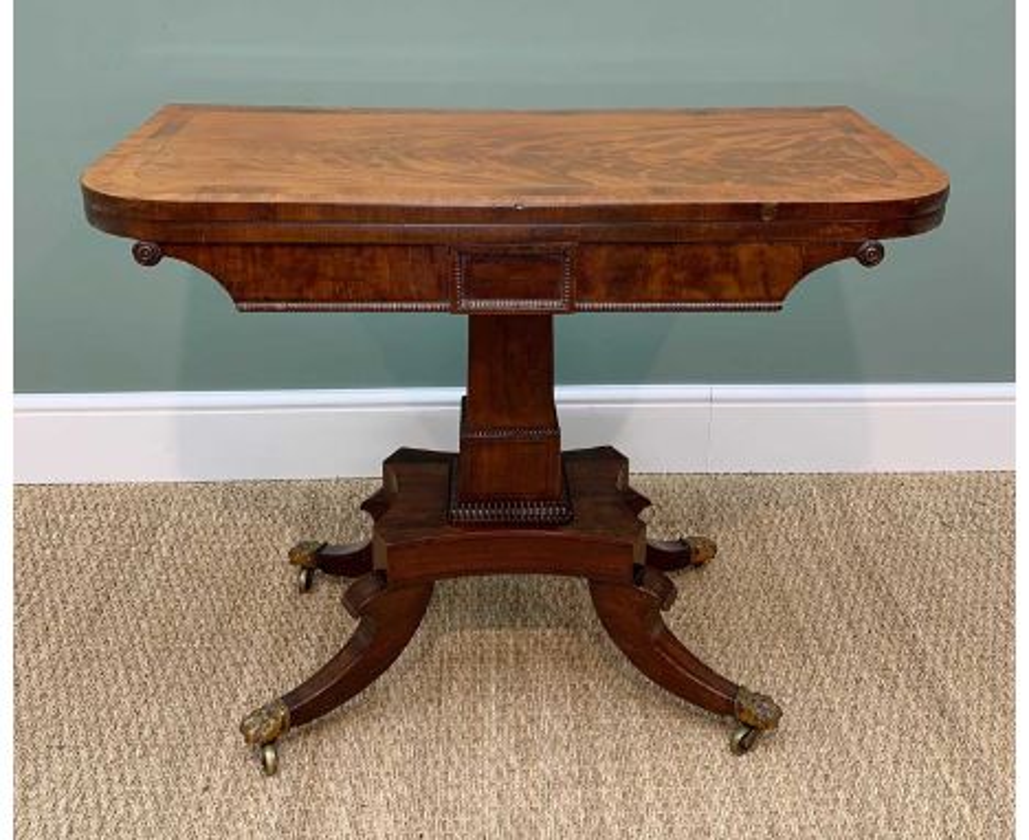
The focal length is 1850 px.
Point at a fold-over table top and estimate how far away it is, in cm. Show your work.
Pixel: (504, 172)
Edge pixels: (82, 179), (939, 172)
Apparent size = sqrt((939 - 82)^2 + (179 - 172)^2) = 857 px
Actual size ≈ 87.2 cm
Depth = focal length * actual size / apparent size = 1850 * 87.2 / 857 = 188.2 cm
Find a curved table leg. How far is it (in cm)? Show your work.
Pixel: (348, 662)
Edge pixels: (260, 753), (421, 583)
Apparent size = sqrt((421 - 260)^2 + (753 - 583)^2) = 234 px
Actual size ≈ 26.3 cm
Depth = focal length * actual size / apparent size = 1850 * 26.3 / 234 = 207.9 cm
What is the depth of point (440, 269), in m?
1.81
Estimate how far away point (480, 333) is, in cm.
202.1
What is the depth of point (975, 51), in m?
2.43
